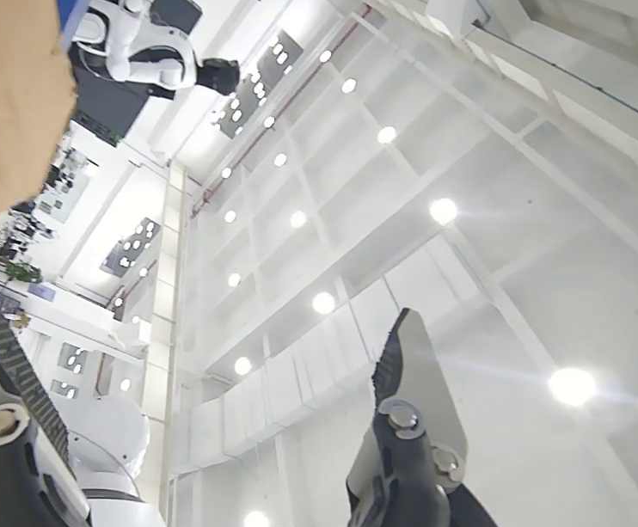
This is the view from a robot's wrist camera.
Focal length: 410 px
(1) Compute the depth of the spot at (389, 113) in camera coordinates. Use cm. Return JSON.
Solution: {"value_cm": 757.0}
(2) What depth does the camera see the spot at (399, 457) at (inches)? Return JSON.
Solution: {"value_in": 3.3}
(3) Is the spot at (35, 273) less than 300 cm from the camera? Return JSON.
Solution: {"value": false}
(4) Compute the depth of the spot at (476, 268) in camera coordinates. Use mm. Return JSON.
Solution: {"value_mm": 5468}
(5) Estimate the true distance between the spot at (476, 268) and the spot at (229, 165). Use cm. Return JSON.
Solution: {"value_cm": 644.0}
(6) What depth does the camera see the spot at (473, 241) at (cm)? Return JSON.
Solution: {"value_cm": 569.4}
